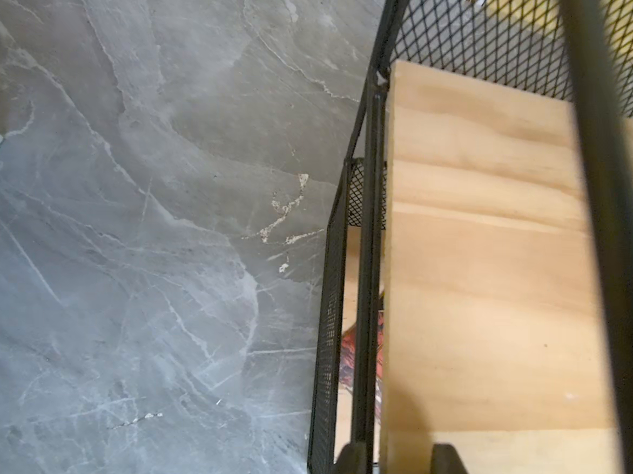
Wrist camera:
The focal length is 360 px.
How far does point (592, 330) lie from the point of view of this shot in centimeters? Format: JSON
Answer: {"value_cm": 10.2}
How far does point (106, 377) lie from the point of view of this shot in centimeters? Format: JSON
Answer: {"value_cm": 24.4}
How far does point (191, 287) lie from the point of view of this shot in centimeters? Format: JSON
Answer: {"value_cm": 26.3}
